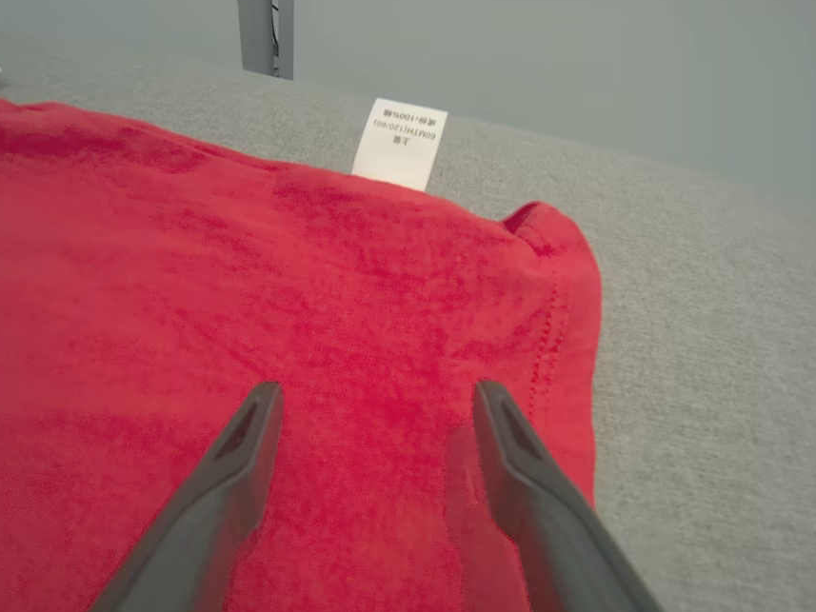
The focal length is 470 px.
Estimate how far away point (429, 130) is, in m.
0.155
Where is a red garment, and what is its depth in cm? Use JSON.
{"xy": [58, 271], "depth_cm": 13.0}
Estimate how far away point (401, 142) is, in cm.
15.5
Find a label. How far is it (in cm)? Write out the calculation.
Position in the image: (401, 138)
Edge pixels: (363, 134), (436, 152)
Size in the image = √((436 − 363)² + (152 − 134)²) = 75 px
Real size ≈ 2.5 cm
Depth = focal length × real size ÷ size in the image = 470 × 2.5 ÷ 75 = 15.7 cm
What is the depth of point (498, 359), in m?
0.130
